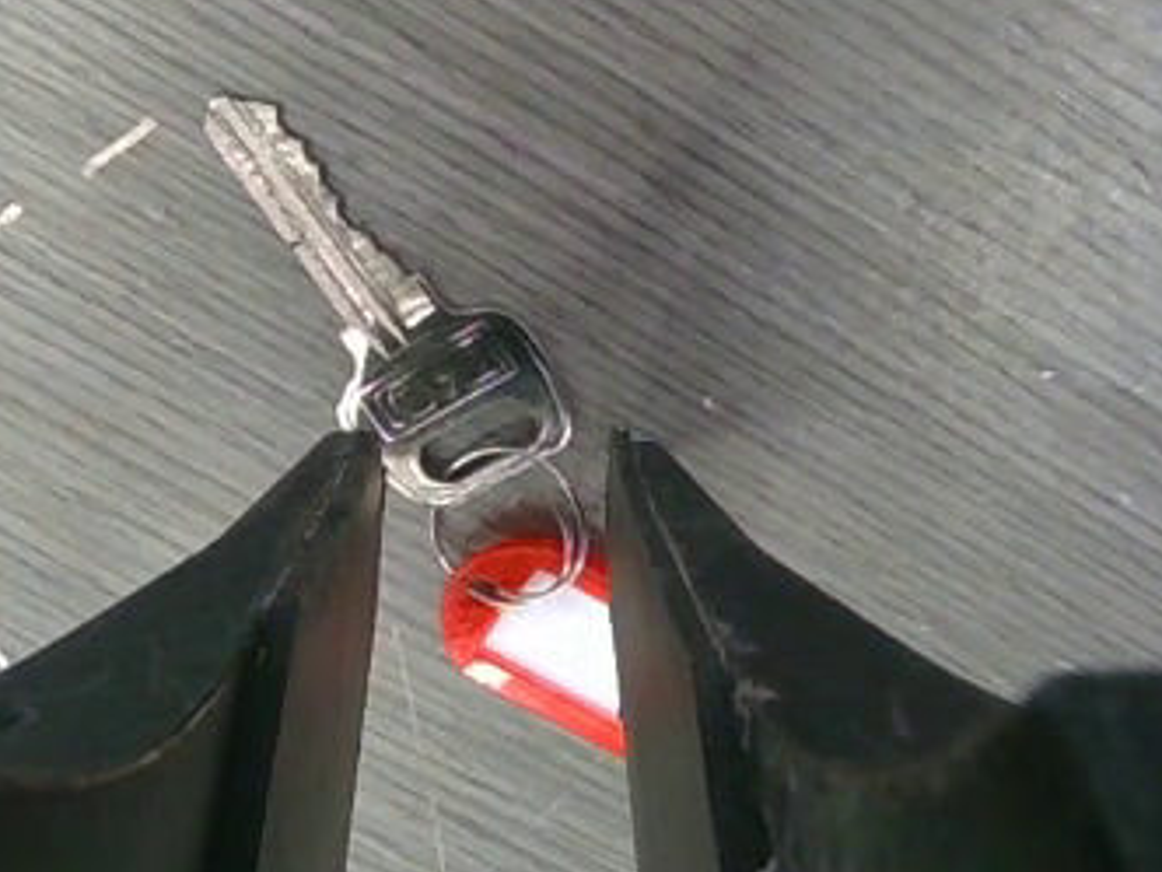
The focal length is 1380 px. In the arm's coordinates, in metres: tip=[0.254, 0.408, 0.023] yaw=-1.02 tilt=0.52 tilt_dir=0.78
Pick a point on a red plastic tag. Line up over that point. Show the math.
Red plastic tag: pixel (502, 572)
Spot straight below the gripper: (497, 443)
Error right in the picture ≈ 0.000 m
Error up in the picture ≈ -0.017 m
Picture right, in the arm's axes = (cos(yaw), sin(yaw)) = (cos(-1.02), sin(-1.02)) = (0.523, -0.852)
Picture up, in the arm's axes = (-sin(yaw), cos(yaw)) = (0.852, 0.523)
Move = error right × picture right + error up × picture up = 0.000 × (0.523, -0.852) + (-0.017) × (0.852, 0.523) = (-0.014, -0.009) m
Target = tip + move = (0.254, 0.408) + (-0.014, -0.009) = (0.240, 0.399) m
Length of the move = √((-0.014)² + (-0.009)²) = 0.017 m
Already lined up (within 0.02 m)? 0.017 < 0.02, so yes
